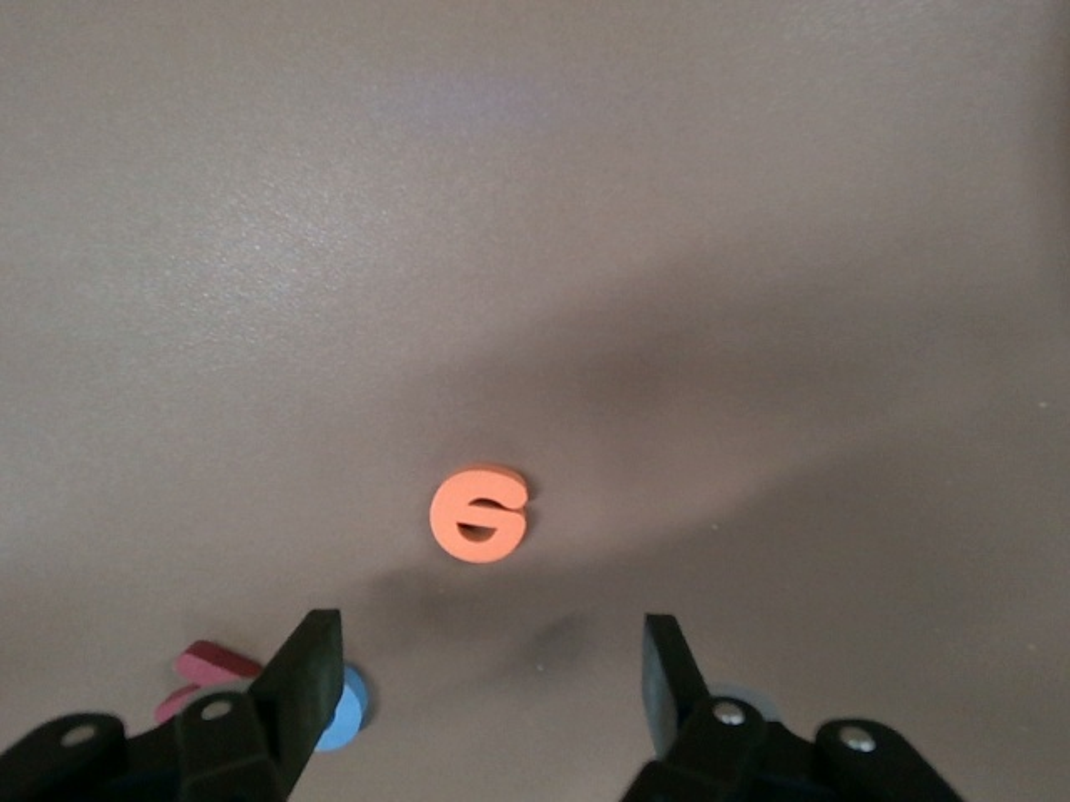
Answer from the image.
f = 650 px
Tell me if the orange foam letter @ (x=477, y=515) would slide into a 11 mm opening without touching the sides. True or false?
false
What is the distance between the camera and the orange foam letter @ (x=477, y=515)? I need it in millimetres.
171 mm
